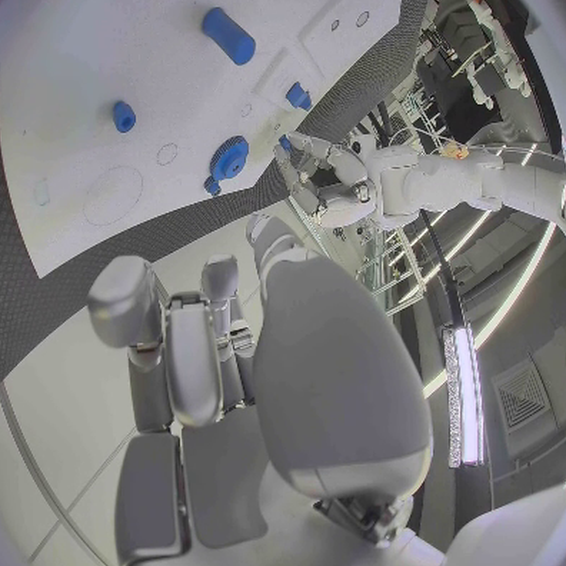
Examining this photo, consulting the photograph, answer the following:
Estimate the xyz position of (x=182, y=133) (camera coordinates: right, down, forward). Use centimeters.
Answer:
(-10.0, -12.0, 15.5)

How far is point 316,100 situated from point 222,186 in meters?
0.205

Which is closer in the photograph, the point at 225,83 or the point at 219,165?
the point at 225,83

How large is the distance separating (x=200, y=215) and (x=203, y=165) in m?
0.128

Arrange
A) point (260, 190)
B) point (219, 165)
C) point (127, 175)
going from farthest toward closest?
point (260, 190), point (219, 165), point (127, 175)

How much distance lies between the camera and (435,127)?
90.94 inches

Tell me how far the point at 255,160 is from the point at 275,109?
0.104 metres

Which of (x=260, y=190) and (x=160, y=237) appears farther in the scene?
(x=260, y=190)

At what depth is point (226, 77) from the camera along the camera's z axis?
0.444ft

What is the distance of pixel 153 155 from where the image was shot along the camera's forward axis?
0.148m

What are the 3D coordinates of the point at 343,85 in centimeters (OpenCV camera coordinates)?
(11.7, -30.4, 28.6)

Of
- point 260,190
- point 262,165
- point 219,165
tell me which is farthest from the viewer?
point 260,190

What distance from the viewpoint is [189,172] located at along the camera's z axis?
0.214 m

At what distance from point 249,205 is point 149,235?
0.306 m

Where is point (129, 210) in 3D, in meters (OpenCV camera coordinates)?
(-0.177, -0.068, 0.175)

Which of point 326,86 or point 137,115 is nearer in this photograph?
point 137,115

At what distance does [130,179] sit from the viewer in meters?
0.145

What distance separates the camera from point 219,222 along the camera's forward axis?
0.443 m

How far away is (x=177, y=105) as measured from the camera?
0.408 feet

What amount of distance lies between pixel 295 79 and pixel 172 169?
0.575 ft

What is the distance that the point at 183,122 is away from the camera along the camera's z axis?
0.145 m

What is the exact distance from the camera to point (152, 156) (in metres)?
0.148

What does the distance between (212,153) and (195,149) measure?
3.3cm
